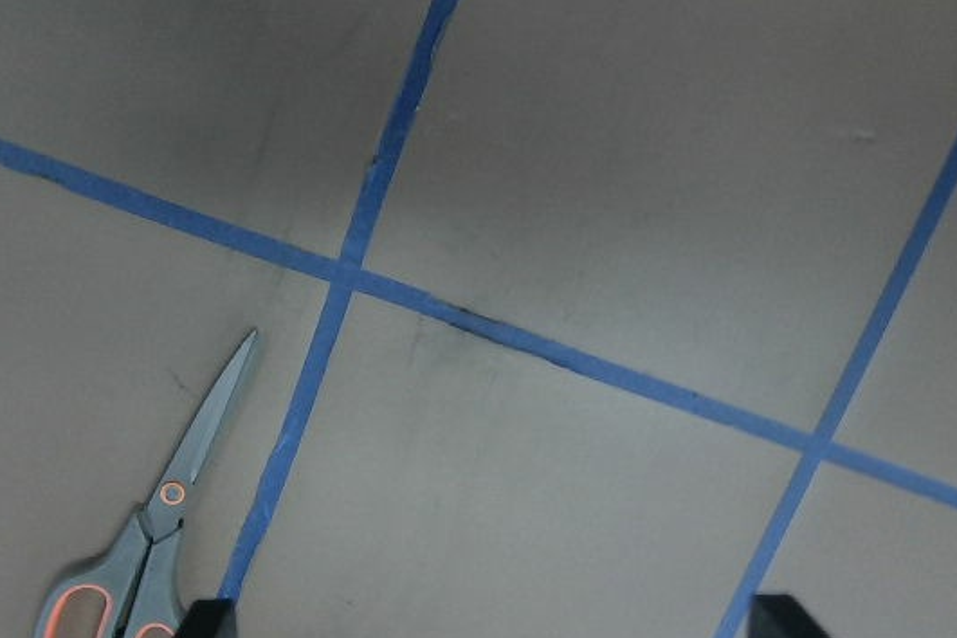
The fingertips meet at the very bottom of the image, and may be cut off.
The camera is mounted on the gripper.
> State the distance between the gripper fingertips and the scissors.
That's about 26.9 cm.
